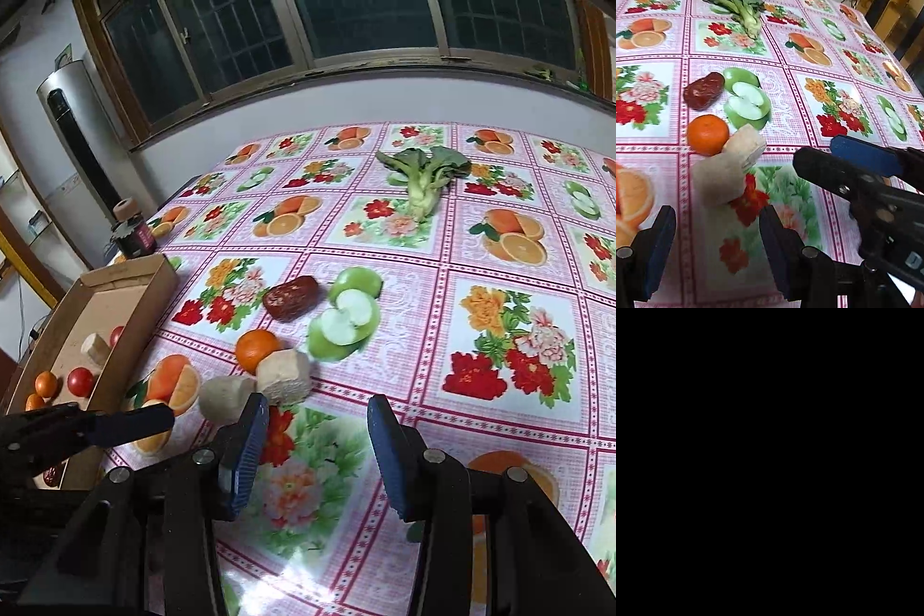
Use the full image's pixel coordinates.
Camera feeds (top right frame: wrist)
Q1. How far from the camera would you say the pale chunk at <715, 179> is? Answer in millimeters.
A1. 129

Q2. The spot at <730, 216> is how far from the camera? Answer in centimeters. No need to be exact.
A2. 15

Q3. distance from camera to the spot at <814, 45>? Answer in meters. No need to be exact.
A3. 0.33

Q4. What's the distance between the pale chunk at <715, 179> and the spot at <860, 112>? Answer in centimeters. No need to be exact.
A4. 23

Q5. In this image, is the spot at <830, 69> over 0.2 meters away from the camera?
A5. Yes.

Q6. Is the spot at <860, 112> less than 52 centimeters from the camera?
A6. Yes.

